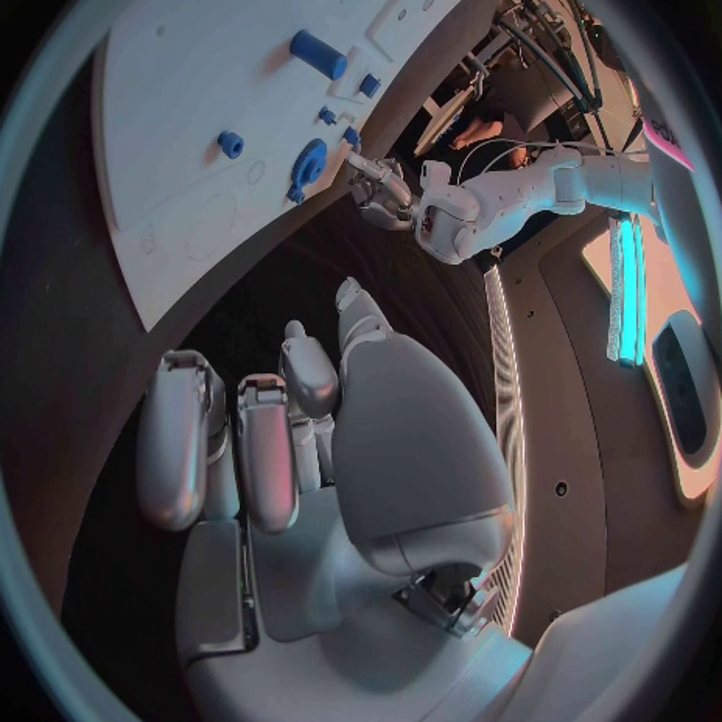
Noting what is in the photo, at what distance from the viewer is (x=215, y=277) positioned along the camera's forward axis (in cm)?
23.5

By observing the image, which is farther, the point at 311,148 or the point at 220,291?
the point at 220,291

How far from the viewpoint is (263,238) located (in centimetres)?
30.3

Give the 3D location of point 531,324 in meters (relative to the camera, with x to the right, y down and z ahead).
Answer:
(1.713, -0.295, 1.707)

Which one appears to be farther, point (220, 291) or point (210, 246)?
point (220, 291)

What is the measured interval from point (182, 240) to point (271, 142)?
0.356 feet

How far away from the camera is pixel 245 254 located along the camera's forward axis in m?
0.276

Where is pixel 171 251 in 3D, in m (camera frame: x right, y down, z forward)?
(-0.154, -0.073, 0.121)

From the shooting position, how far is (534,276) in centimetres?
190.1

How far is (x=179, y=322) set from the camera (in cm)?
20.3

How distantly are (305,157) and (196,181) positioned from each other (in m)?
0.149

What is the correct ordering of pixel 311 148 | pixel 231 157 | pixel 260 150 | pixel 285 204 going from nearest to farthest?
1. pixel 231 157
2. pixel 260 150
3. pixel 311 148
4. pixel 285 204

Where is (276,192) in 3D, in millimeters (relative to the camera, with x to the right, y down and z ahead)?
(-106, -171, 220)

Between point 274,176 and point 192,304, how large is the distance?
162 millimetres

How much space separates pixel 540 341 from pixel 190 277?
2.292 metres

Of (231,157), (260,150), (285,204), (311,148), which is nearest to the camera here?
(231,157)

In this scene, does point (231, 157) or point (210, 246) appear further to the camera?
point (210, 246)

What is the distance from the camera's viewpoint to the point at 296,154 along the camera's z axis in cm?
19.8

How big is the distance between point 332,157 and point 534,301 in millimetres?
2428

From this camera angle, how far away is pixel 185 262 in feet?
0.484

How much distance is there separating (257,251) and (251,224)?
0.098m

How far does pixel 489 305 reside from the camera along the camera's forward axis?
236.4cm

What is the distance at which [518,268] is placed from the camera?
2.202 metres
